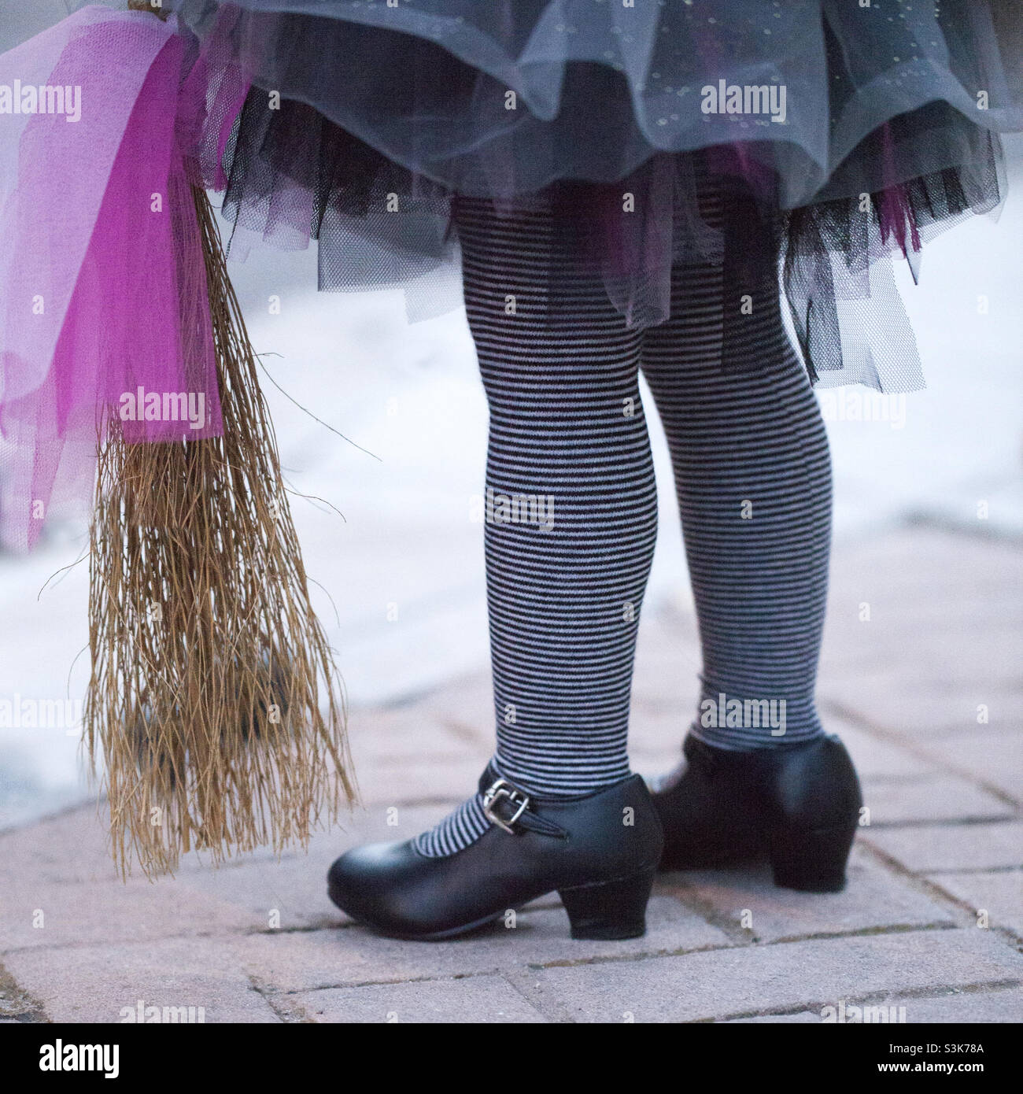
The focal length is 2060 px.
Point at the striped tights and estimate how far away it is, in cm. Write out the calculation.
Pixel: (608, 511)
Edges: (543, 205), (625, 774)
Size in pixels = √((625 - 543)² + (774 - 205)²) = 575 px
Actual size ≈ 32.9 cm
Depth = focal length × actual size / size in pixels = 2060 × 32.9 / 575 = 117.9 cm
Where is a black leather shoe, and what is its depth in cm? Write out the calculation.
Pixel: (515, 869)
Edges: (330, 898), (662, 842)
Size in pixels = √((662 - 330)² + (898 - 842)²) = 337 px
Actual size ≈ 19.5 cm
Depth = focal length × actual size / size in pixels = 2060 × 19.5 / 337 = 119.2 cm
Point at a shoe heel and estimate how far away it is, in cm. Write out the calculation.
Pixel: (610, 907)
Edges: (568, 917), (649, 897)
Size in pixels = √((649 - 568)² + (917 - 897)²) = 83 px
Actual size ≈ 4.8 cm
Depth = focal length × actual size / size in pixels = 2060 × 4.8 / 83 = 119.1 cm
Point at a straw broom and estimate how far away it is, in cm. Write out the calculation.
Pixel: (210, 631)
Edges: (193, 188), (216, 861)
Size in pixels = √((216 - 193)² + (861 - 188)²) = 673 px
Actual size ≈ 38.5 cm
Depth = focal length × actual size / size in pixels = 2060 × 38.5 / 673 = 117.8 cm
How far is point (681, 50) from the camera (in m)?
1.03
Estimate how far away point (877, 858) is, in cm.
135.4
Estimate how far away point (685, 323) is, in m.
1.22
